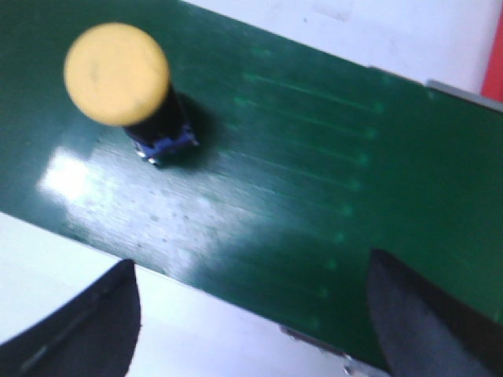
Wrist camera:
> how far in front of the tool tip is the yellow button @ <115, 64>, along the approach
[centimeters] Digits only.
4.1
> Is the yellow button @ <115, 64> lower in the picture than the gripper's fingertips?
no
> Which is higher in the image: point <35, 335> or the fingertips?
the fingertips
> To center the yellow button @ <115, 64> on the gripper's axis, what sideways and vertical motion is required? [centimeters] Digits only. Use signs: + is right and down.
(-4.9, -6.1)
